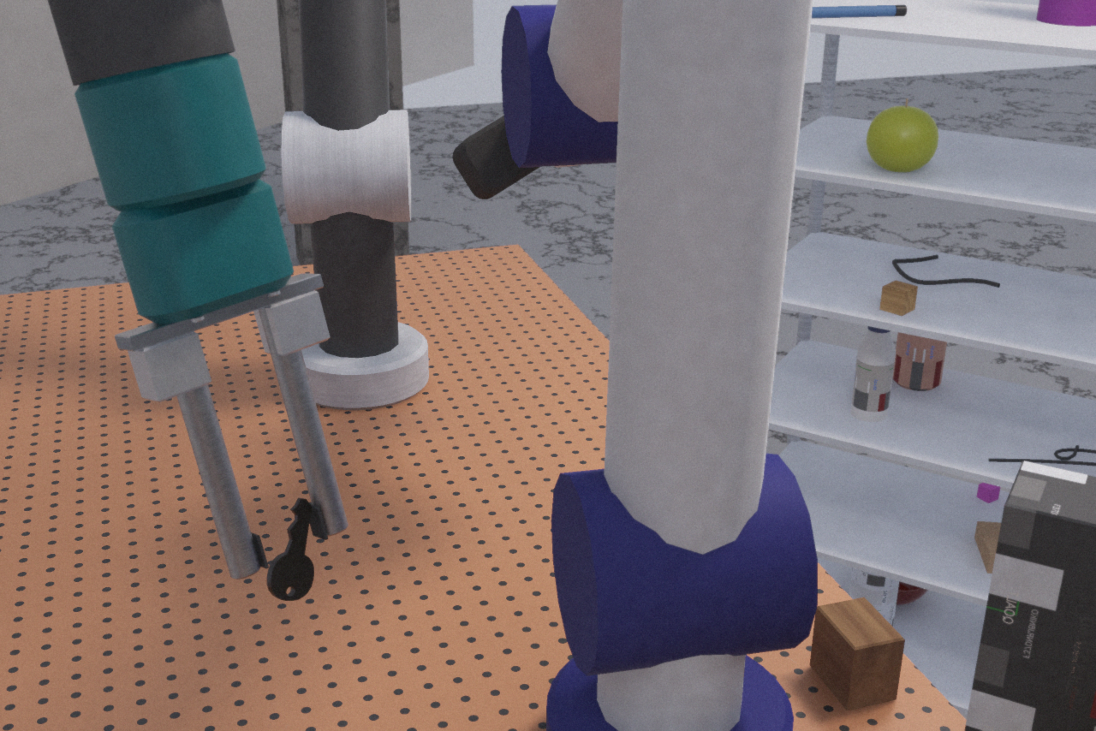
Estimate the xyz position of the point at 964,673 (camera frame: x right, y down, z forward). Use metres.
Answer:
(0.578, 0.427, 1.766)

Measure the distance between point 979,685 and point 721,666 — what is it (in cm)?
11.4

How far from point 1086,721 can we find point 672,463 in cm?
17.9

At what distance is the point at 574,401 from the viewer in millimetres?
972

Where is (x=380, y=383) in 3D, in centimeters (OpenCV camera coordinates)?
(-12.5, 1.4, 94.7)

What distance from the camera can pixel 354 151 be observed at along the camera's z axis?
890 millimetres

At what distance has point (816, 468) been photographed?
194.2 cm

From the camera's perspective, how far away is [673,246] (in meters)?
0.47

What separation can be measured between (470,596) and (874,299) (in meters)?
1.04

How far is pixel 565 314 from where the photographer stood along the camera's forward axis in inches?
44.67

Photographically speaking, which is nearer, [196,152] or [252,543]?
[196,152]

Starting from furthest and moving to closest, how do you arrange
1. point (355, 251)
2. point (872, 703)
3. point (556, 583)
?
1. point (355, 251)
2. point (872, 703)
3. point (556, 583)

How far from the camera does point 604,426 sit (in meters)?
0.93

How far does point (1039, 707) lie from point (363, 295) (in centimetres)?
59.1

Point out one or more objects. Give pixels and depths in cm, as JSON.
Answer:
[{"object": "block", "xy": [856, 653], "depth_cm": 62.9}]

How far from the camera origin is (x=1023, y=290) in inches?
65.61

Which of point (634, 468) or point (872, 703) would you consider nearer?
point (634, 468)

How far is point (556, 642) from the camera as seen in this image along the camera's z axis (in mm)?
695
